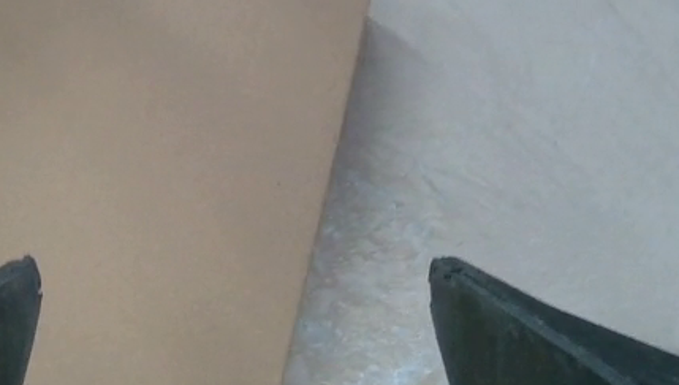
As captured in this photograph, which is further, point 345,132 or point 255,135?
point 345,132

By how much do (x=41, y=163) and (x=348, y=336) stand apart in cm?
15.4

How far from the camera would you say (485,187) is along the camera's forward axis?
0.34 m

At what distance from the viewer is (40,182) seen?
0.844 ft

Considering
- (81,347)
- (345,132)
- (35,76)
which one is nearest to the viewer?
(81,347)

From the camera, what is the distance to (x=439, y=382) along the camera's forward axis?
0.32m

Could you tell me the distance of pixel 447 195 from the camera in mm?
339

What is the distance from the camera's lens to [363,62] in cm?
35.1

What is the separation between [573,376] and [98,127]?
21.8 centimetres

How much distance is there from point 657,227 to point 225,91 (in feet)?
0.70

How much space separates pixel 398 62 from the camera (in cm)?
35.3

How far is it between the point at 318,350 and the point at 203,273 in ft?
0.27

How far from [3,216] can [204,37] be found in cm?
10.8

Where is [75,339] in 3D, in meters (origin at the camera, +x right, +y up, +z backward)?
(-0.097, -0.054, -0.245)

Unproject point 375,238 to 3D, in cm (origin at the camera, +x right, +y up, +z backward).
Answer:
(1.6, -2.1, -33.0)

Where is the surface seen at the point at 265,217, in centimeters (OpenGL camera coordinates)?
(-2.9, -0.9, -26.4)

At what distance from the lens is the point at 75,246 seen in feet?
0.83

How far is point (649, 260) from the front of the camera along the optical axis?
34.1cm

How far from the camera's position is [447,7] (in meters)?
0.36

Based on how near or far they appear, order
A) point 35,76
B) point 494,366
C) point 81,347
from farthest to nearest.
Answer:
point 35,76 → point 81,347 → point 494,366

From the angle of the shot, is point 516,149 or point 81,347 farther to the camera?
point 516,149

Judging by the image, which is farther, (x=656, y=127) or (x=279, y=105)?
(x=656, y=127)

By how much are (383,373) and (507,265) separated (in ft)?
0.25
